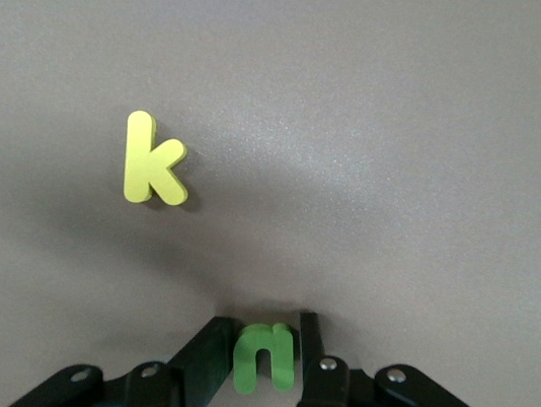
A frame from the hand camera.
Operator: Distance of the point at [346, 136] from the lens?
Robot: 15.4 centimeters
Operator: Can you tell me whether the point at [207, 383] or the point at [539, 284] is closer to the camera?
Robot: the point at [207, 383]
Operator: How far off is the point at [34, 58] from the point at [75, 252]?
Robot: 7.4 centimeters
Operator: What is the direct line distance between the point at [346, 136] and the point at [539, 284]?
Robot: 10.4 centimeters
